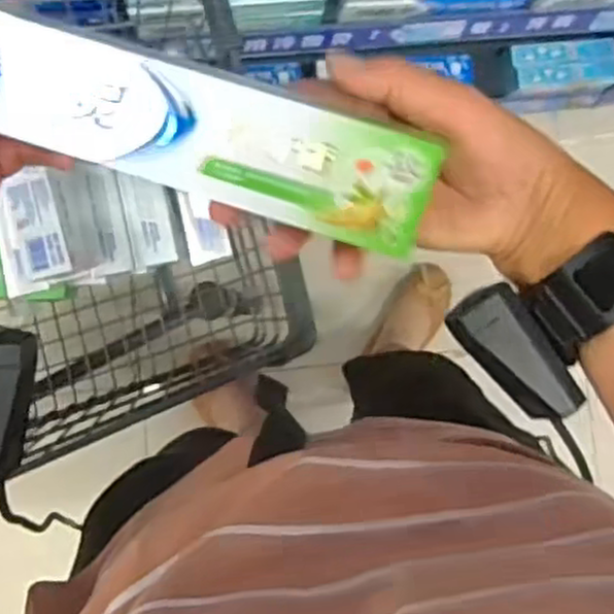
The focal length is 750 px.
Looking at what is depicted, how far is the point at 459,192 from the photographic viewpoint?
364 millimetres

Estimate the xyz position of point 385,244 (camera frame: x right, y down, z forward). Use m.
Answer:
(0.034, -0.028, 0.326)

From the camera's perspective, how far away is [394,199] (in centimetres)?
31.8

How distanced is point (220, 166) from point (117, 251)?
0.45 meters

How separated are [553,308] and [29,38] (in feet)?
0.90

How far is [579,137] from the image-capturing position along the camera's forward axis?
5.957 ft

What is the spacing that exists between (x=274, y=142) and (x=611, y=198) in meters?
0.17

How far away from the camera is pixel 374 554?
29.3cm

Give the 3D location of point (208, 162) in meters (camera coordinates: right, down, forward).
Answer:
(-0.044, -0.065, 0.326)

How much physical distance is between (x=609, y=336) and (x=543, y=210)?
65 millimetres

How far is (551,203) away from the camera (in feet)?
1.17

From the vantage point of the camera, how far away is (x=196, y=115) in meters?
0.32

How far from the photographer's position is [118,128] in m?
0.32

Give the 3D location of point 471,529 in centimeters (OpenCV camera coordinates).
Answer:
(6.2, 8.4, 30.0)

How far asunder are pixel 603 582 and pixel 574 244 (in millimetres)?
161

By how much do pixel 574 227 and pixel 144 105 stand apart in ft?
0.67

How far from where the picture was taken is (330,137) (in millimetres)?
314

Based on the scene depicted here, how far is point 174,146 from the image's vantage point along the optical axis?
324 mm
